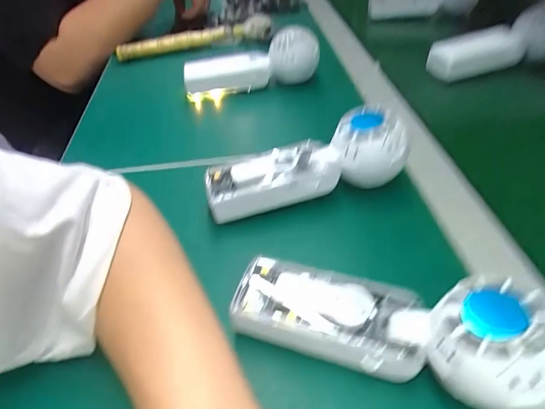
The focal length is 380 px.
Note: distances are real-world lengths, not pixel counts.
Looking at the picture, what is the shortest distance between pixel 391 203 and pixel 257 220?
124 millimetres

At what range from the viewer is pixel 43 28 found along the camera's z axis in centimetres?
56.3

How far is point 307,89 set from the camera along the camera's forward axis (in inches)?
20.29

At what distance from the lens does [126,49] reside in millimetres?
560

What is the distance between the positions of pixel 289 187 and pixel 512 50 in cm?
38.8

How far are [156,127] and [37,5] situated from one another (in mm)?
250

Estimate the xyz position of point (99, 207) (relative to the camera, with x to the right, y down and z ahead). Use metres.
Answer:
(-0.107, 0.002, 0.227)

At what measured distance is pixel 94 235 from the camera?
218 mm

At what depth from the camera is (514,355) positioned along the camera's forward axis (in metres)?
0.177

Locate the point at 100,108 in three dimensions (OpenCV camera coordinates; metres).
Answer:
(-0.303, -0.170, 0.650)

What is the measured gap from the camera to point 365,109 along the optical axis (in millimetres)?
333

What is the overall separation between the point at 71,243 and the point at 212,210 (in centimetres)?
12.2

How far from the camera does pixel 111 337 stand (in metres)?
0.202

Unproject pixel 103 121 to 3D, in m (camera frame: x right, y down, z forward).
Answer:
(-0.304, -0.151, 0.666)

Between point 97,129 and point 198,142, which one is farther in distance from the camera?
point 97,129

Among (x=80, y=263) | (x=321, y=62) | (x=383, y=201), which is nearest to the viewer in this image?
(x=80, y=263)

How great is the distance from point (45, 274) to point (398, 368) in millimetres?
195

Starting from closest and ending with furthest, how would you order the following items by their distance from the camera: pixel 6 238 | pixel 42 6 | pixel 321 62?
pixel 6 238 < pixel 321 62 < pixel 42 6

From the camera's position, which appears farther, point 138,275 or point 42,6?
point 42,6

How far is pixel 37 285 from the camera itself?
0.191m

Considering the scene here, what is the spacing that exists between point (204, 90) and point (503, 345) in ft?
1.364

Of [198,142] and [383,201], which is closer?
[383,201]

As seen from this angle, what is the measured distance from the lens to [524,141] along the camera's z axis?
693 millimetres
